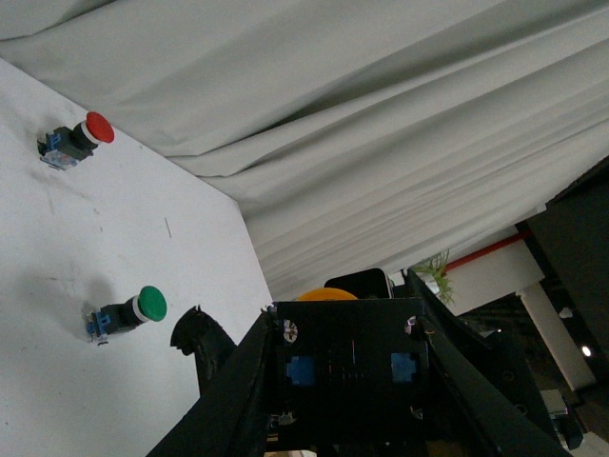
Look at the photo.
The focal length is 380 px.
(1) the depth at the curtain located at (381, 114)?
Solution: 78.5 centimeters.
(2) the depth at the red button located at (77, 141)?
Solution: 42.4 centimeters.
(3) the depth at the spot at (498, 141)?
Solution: 108.7 centimeters.
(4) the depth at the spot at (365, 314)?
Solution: 8.6 centimeters.
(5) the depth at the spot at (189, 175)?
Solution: 78.0 centimeters.
